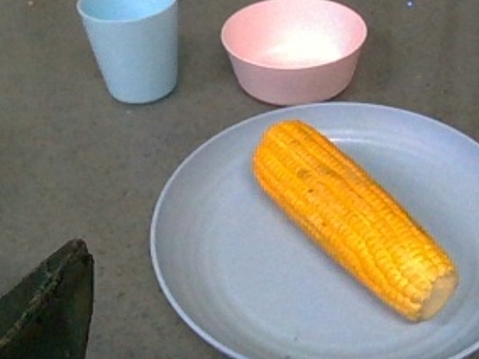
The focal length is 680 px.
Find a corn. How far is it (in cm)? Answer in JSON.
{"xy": [351, 217], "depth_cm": 36.9}
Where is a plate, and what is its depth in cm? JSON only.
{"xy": [231, 275], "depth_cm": 38.8}
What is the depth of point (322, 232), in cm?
37.8
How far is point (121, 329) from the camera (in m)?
0.364
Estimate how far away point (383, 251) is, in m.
0.352
